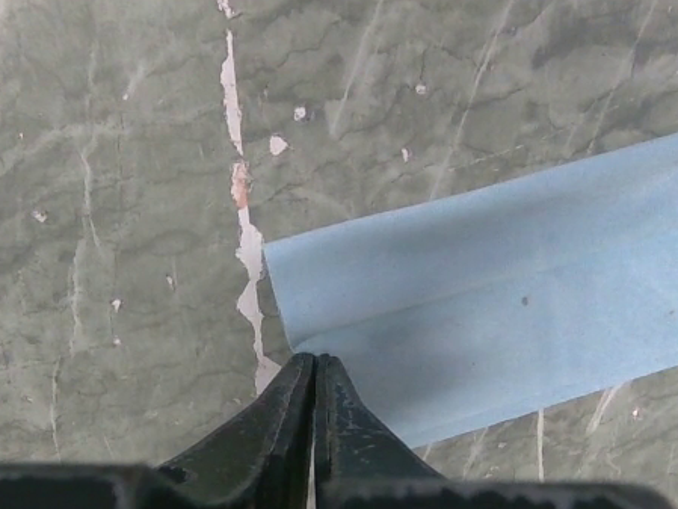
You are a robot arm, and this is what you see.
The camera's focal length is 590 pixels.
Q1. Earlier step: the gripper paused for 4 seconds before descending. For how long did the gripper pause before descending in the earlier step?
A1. 4 seconds

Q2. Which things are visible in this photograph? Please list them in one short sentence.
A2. The photograph shows a folded light blue cloth, a worn grey surface with chipped patches, and the dark jaws of a gripper.

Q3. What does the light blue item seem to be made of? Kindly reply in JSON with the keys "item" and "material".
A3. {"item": "light blue item", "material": "fabric"}

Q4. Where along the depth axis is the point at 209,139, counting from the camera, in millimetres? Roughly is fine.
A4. About 133 millimeters

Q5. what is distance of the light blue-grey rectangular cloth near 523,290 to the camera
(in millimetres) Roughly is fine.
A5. About 159 millimeters

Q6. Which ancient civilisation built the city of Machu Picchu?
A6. The Inca civilisation

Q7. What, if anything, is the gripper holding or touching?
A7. The tips of the gripper appear to be at the edge of the folded blue material, though it is unclear whether they are gripping it.

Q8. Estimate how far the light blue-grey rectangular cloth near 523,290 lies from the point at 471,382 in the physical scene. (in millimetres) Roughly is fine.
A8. About 29 millimeters

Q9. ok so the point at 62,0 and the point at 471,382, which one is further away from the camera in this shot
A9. The point at 471,382

